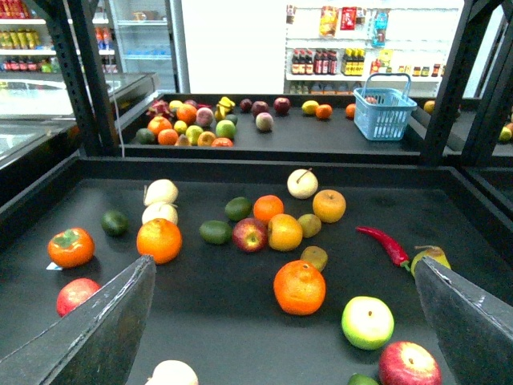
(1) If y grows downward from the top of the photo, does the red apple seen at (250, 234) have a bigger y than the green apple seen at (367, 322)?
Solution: No.
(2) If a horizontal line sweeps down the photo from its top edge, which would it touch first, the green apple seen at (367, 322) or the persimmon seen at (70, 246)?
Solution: The persimmon.
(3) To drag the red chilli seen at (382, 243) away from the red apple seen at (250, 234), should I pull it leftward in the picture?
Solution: No.
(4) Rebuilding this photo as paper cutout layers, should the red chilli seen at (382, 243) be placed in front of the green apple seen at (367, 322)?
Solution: No.
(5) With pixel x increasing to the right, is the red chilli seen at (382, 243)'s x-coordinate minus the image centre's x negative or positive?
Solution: Positive.
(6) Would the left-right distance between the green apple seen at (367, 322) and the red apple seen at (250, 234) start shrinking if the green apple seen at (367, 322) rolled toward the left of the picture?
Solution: Yes.
